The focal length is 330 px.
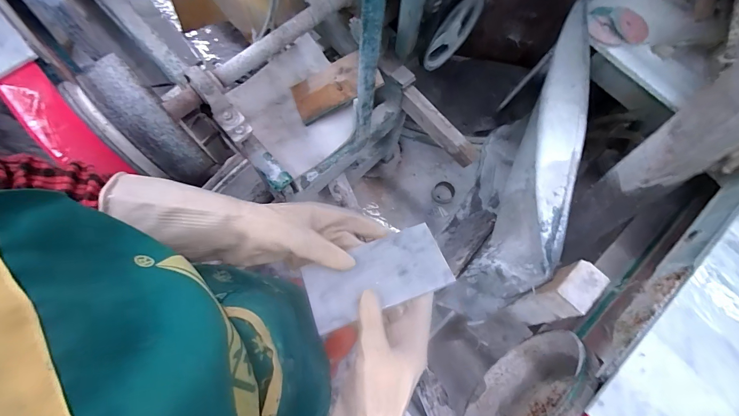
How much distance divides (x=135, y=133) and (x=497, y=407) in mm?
858

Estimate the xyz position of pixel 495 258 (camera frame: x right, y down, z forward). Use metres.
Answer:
(0.301, 0.122, 0.799)

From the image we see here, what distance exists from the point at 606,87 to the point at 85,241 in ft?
3.494

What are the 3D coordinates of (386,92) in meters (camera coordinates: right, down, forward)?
(0.049, -0.330, 0.956)

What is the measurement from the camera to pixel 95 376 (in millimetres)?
177

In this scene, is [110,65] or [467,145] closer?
[110,65]

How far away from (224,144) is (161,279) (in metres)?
0.826

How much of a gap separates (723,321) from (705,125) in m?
0.328

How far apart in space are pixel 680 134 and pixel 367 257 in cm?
66.9

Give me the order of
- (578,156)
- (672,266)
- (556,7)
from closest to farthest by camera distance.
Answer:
(672,266)
(578,156)
(556,7)

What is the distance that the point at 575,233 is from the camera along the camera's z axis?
86.8 centimetres

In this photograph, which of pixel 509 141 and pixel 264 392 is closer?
pixel 264 392

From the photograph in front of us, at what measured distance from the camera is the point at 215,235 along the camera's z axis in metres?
0.330

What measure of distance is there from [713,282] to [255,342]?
2.133 ft

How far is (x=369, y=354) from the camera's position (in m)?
0.308

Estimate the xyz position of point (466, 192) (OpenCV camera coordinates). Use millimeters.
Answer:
(383, -62, 1318)

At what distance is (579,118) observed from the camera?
2.236 feet

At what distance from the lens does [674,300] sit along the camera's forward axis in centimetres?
48.7

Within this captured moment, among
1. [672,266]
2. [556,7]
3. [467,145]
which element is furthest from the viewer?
[556,7]

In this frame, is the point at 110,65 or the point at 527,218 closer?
the point at 110,65

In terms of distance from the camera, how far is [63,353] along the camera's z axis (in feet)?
0.560

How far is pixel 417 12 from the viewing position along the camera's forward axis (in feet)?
2.475

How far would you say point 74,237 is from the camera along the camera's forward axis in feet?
0.724
